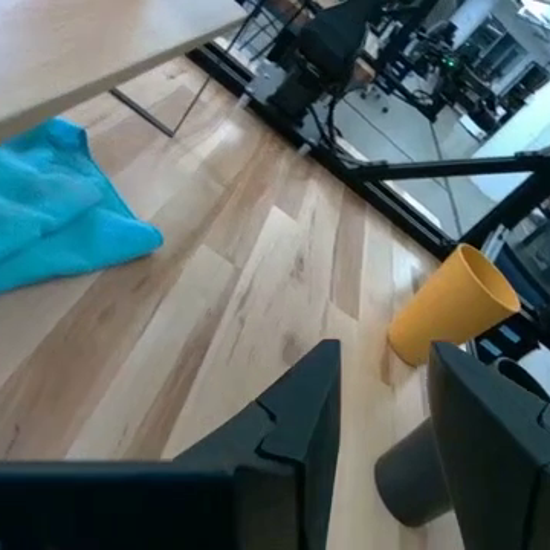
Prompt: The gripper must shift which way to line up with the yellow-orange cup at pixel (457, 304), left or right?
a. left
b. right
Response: b.

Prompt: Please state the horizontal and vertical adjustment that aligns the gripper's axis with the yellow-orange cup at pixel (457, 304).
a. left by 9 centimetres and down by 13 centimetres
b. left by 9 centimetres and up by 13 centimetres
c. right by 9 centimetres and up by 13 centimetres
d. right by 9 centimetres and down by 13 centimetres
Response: d.

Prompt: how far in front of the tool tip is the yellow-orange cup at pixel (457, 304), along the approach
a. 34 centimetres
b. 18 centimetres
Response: a.

